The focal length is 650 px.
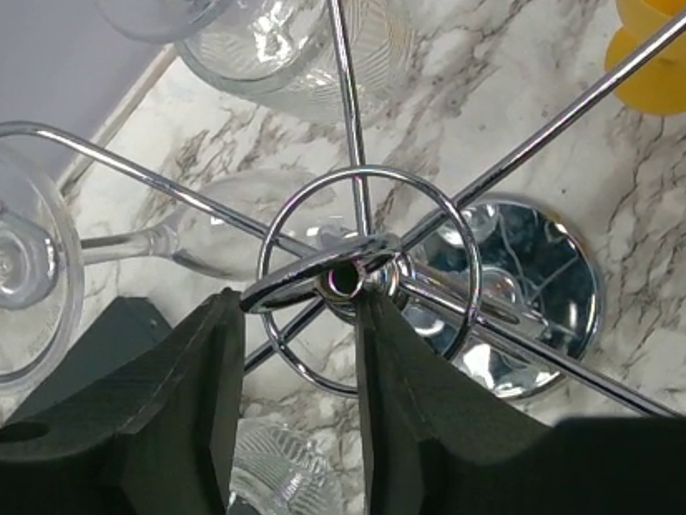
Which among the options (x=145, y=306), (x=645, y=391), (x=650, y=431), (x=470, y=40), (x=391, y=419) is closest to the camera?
(x=650, y=431)

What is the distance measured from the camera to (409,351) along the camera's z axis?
106 mm

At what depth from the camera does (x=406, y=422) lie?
0.269 ft

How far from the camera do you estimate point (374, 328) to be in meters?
0.122

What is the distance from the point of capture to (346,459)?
48.8cm

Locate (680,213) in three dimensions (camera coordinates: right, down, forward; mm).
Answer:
(223, -29, 432)

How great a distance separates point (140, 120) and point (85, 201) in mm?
89

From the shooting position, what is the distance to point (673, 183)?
1.425 ft

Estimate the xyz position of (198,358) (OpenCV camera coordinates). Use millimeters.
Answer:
(-24, 17, 108)

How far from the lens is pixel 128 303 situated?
1.674 feet

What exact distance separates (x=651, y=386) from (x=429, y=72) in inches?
10.60

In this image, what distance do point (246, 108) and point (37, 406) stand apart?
0.295 m

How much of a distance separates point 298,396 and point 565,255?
222 mm

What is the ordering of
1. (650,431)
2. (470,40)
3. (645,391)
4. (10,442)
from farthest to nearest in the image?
(470,40) > (645,391) > (10,442) > (650,431)

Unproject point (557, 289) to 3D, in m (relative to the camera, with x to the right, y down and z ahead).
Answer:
(0.143, 0.021, 0.440)

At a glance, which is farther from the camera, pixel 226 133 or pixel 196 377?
pixel 226 133

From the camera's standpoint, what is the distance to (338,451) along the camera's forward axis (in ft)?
1.609

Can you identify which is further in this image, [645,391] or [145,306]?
[145,306]

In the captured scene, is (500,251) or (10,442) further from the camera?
(500,251)

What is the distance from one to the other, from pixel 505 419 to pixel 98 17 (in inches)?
20.53

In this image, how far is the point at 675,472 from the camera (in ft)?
0.108

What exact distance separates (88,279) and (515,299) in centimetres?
36.3

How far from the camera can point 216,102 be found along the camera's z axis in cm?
54.6
